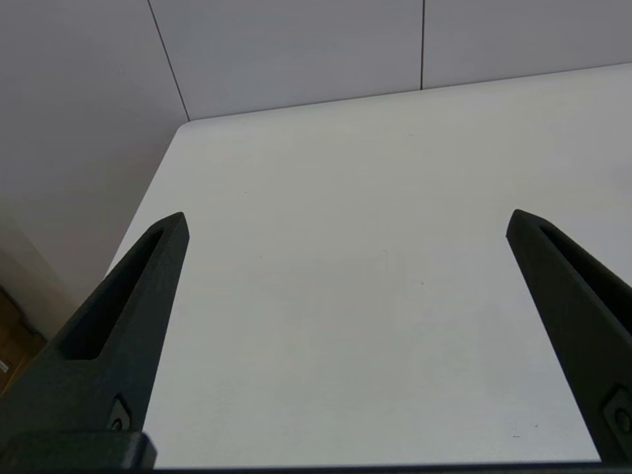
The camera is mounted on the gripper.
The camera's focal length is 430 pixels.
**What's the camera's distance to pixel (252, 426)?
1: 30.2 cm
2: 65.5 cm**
1: 30.2 cm

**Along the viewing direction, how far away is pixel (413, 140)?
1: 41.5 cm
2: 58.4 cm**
2: 58.4 cm

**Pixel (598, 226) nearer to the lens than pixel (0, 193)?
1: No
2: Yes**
2: Yes

